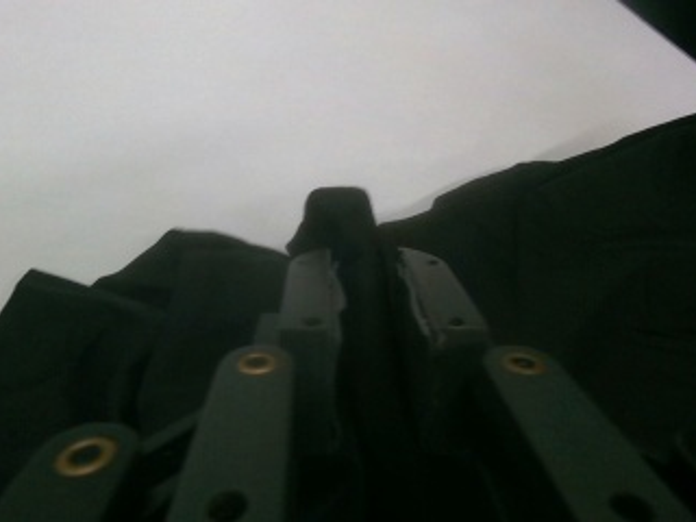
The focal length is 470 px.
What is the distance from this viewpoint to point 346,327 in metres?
0.089

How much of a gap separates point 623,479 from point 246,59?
0.215 m

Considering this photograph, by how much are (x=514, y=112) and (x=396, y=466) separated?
24.9 cm

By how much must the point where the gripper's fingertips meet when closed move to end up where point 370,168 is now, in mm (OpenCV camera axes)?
(7, -47, 90)

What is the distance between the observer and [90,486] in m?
0.049

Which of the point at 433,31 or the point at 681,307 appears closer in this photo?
the point at 681,307

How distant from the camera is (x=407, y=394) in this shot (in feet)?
0.270

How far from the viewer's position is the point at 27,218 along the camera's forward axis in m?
0.135

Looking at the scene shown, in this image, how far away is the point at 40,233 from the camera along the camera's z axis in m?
0.134

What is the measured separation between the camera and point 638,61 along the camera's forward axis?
0.396 metres

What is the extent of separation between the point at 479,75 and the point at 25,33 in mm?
235

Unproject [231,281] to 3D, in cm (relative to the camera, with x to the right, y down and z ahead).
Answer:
(-3.4, 0.6, 13.6)

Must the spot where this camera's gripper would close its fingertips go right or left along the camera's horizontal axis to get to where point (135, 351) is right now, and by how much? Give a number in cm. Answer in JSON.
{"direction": "left", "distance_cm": 5.3}

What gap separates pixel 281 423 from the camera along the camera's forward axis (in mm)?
56

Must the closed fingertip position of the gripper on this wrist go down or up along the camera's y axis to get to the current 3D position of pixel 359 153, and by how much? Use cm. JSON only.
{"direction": "up", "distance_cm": 5.5}

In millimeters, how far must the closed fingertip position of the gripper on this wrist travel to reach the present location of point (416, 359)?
37

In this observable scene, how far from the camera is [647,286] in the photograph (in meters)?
0.208

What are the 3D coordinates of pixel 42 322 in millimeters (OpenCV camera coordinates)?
(-69, 14, 102)

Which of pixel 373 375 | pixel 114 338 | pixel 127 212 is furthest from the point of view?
pixel 127 212

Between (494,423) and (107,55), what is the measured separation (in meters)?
0.198

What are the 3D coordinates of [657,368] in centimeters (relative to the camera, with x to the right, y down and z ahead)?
(12.0, 4.2, 19.0)

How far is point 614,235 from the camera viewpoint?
0.217 m

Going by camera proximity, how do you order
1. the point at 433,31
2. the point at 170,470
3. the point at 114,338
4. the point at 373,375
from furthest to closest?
1. the point at 433,31
2. the point at 114,338
3. the point at 373,375
4. the point at 170,470

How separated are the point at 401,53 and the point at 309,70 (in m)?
0.068

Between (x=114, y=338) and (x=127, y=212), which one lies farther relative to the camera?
(x=127, y=212)

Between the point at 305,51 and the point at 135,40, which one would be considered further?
the point at 305,51

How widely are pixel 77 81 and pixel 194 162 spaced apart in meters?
0.056
